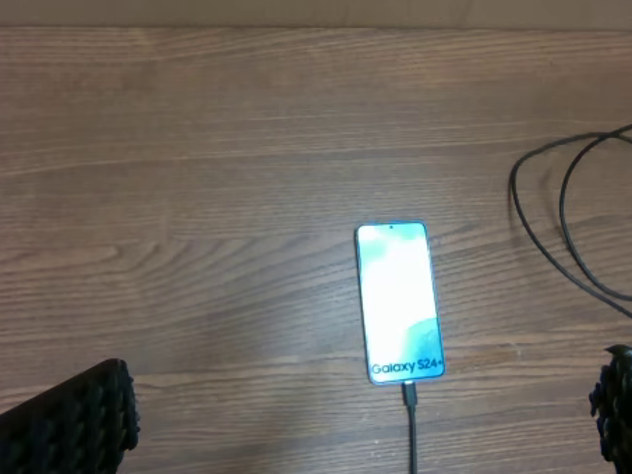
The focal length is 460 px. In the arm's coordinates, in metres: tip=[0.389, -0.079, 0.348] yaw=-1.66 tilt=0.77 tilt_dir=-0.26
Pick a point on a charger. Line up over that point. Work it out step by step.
Charger: at (413, 425)
Where the gripper would land: (289, 369)
Error right in the picture ≈ 0.119 m
Error up in the picture ≈ -0.051 m
Picture right, in the arm's axes = (cos(yaw), sin(yaw)) = (cos(-1.66), sin(-1.66)) = (-0.089, -0.996)
Picture up, in the arm's axes = (-sin(yaw), cos(yaw)) = (0.996, -0.089)
Move = error right * picture right + error up * picture up = 0.119 * (-0.089, -0.996) + (-0.051) * (0.996, -0.089) = (-0.061, -0.114) m
Goal = tip + move = (0.389, -0.079) + (-0.061, -0.114) = (0.328, -0.193) m
Distance to move = sqrt((-0.061)^2 + (-0.114)^2) = 0.129 m
Lined up already (within 0.02 m)? 0.129 >= 0.02, so no
